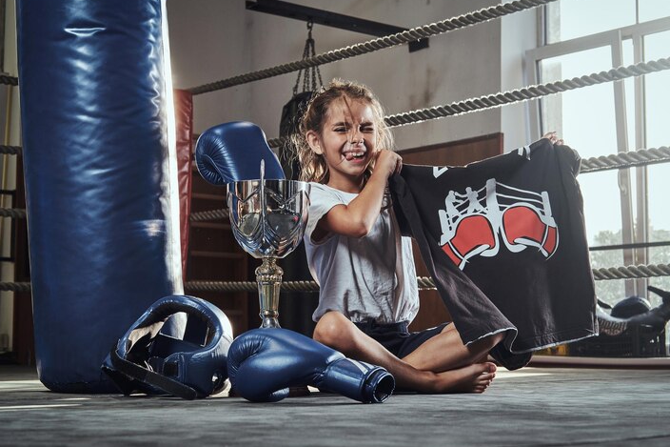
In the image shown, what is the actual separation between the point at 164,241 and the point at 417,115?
717mm

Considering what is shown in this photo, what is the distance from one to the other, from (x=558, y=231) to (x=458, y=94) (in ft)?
11.9

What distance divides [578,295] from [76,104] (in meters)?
0.99

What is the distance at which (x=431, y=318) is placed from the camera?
17.1 feet

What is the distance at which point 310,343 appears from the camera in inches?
52.3

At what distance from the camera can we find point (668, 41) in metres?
4.56

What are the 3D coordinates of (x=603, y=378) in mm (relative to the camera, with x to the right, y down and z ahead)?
(602, 348, 2002)

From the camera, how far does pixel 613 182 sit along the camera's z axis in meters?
4.73

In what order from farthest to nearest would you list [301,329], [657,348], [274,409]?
[301,329]
[657,348]
[274,409]

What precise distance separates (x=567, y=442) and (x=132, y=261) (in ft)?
3.27

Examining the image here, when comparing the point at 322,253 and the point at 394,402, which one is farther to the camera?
the point at 322,253

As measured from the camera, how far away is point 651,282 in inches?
179

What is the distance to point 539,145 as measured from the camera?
172 centimetres

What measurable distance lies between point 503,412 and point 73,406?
1.99ft

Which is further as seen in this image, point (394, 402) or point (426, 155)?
point (426, 155)

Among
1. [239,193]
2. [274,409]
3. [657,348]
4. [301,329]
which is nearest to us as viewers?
[274,409]

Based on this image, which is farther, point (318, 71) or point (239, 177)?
point (318, 71)

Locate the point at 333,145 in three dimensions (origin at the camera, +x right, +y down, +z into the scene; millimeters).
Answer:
(-3, -155, 1775)

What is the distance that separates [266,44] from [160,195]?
4.79 m

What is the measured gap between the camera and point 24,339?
3555mm

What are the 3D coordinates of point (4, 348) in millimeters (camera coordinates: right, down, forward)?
(-1647, 621, 4455)

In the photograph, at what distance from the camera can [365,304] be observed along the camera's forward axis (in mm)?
1669

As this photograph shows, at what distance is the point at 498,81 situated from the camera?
500cm
